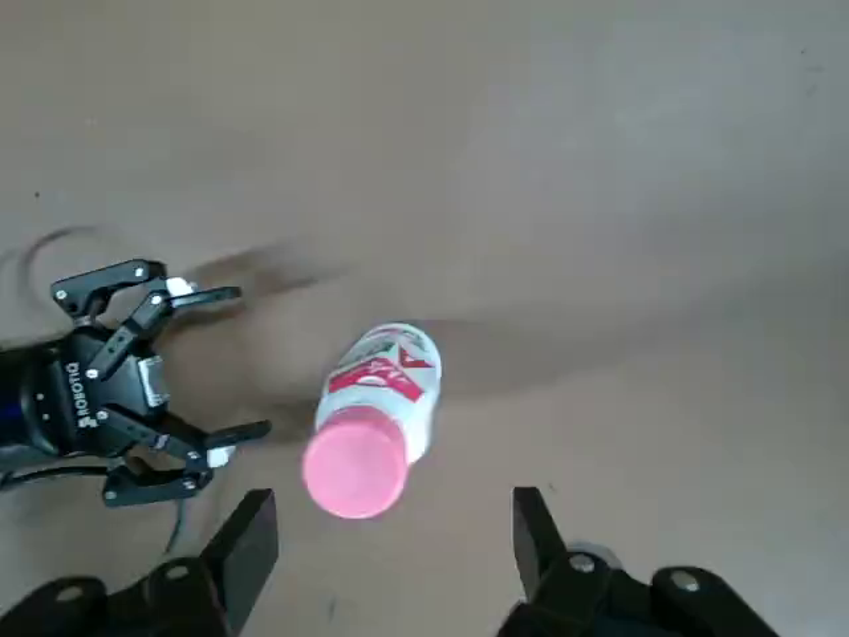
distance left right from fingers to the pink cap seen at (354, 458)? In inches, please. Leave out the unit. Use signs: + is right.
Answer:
-0.7
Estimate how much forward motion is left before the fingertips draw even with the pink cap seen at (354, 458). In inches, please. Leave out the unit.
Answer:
1.3
